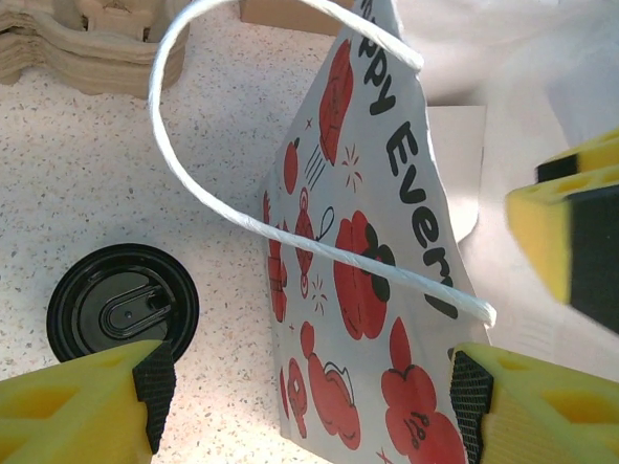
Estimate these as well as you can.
In the left-right direction, the coffee at x=123, y=303 is displaced from the claw by 0.13 m to the left.
Along where the gripper points, the separation between its tips and the coffee at x=123, y=303 is 0.15 m.
